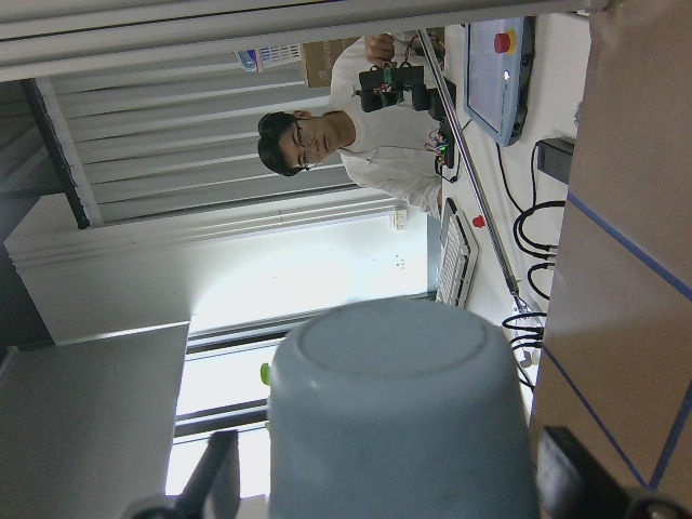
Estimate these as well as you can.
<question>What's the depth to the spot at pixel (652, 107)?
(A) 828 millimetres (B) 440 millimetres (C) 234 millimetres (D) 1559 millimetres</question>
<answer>B</answer>
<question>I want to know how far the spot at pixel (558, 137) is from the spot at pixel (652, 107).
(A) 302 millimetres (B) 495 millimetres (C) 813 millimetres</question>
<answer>A</answer>
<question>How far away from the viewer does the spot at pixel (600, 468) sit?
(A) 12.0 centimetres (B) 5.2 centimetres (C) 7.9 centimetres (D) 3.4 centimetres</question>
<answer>A</answer>
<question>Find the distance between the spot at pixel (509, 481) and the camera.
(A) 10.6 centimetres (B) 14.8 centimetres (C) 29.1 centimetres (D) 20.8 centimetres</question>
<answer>A</answer>
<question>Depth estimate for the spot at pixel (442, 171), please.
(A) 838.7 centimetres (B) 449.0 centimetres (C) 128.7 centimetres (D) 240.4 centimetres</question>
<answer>C</answer>
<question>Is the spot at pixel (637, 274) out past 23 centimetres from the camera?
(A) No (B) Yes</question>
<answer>B</answer>
